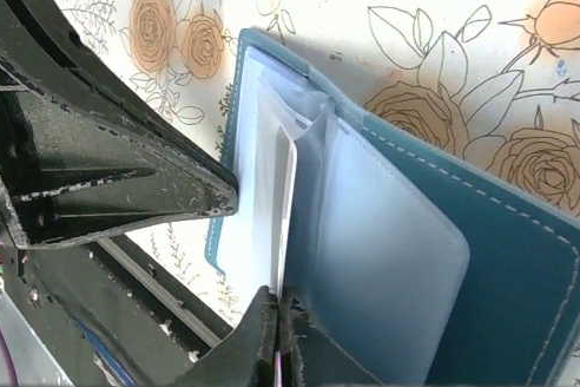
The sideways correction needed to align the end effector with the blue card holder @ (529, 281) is 52 millimeters right.
